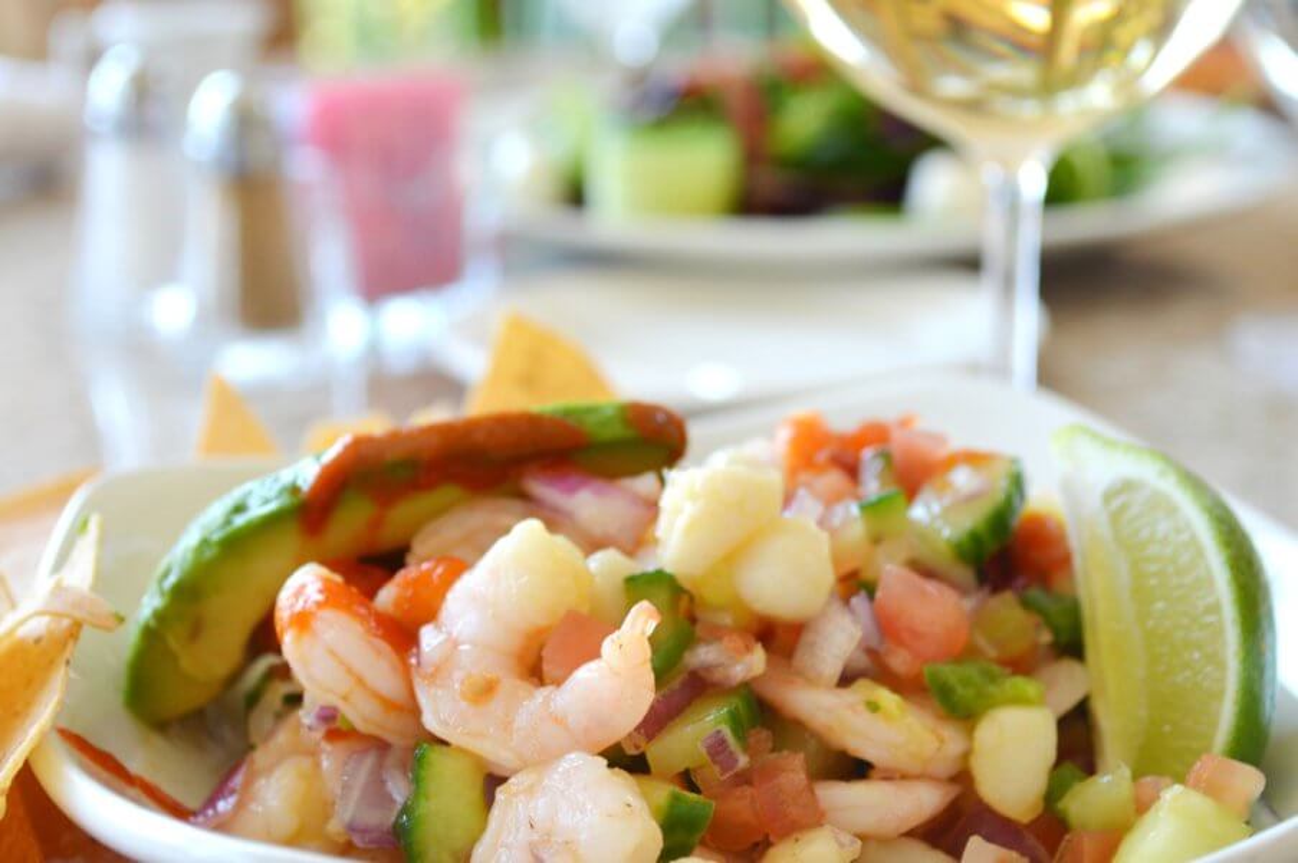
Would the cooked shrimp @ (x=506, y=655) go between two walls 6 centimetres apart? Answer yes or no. yes
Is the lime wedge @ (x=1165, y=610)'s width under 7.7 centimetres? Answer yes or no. yes
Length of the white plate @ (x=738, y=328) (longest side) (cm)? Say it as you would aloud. seventeen centimetres
